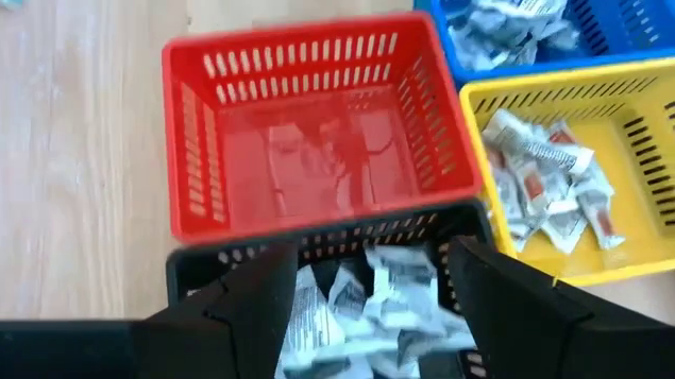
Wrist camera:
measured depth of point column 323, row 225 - 163 millimetres
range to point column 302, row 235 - 164 millimetres
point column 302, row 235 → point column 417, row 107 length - 114 millimetres
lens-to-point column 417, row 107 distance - 218 millimetres
